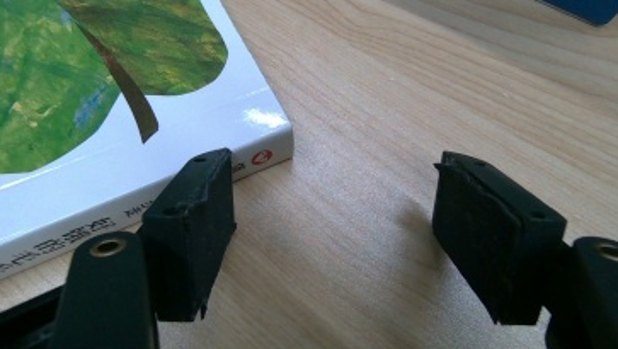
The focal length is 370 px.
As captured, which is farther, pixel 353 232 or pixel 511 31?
pixel 511 31

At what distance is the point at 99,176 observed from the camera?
0.321ft

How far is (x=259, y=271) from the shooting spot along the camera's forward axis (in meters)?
0.103

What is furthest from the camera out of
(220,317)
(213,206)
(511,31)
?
(511,31)

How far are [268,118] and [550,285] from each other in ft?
0.258

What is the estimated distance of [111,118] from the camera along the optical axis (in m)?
0.106

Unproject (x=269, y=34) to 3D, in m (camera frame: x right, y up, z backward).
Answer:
(-0.015, 0.054, -0.141)

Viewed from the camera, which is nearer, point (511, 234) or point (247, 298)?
point (511, 234)

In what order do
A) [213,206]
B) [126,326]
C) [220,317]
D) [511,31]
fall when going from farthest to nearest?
[511,31] > [220,317] > [213,206] > [126,326]

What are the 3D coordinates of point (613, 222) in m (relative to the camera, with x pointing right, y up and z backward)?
(0.092, -0.014, -0.113)

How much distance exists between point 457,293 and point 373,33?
0.098m

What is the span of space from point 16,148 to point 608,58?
0.668 ft

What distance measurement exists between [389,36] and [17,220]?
5.25 inches

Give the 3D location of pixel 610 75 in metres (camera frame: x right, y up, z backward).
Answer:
(0.113, 0.037, -0.138)

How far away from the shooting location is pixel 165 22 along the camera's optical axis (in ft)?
0.413

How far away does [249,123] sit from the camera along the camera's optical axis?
10.8 cm

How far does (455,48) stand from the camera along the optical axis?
142mm

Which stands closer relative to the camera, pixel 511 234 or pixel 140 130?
pixel 511 234

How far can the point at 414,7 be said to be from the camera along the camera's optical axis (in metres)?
0.150

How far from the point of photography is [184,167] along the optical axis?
0.264ft

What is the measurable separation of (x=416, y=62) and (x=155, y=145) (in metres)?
0.096

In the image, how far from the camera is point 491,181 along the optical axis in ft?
0.257

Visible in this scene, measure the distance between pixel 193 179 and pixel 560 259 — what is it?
0.071 meters
